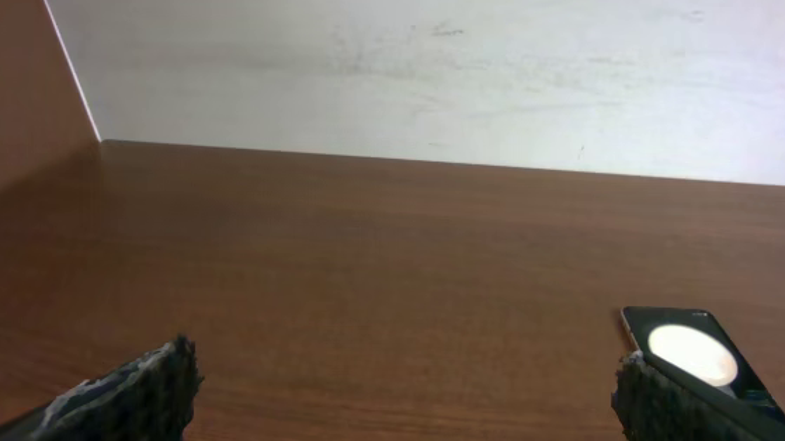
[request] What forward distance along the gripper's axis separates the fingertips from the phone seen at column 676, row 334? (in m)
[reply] Close to 0.193 m.
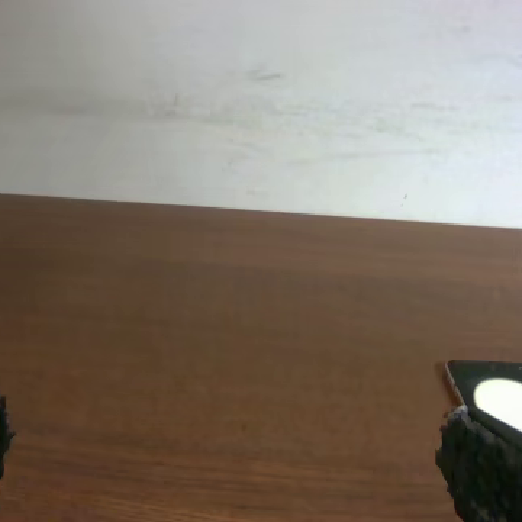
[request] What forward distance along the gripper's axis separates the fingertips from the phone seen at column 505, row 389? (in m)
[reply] Close to 0.193 m.
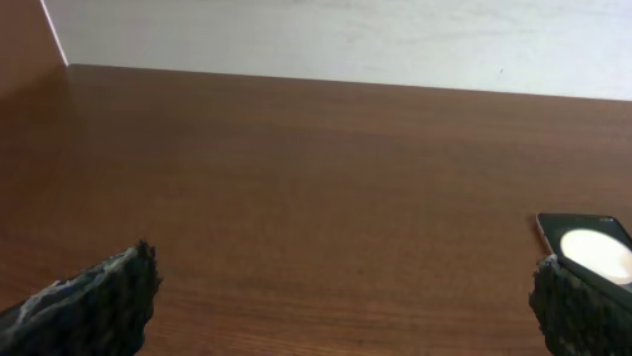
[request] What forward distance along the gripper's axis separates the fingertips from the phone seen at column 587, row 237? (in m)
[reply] Close to 0.195 m.
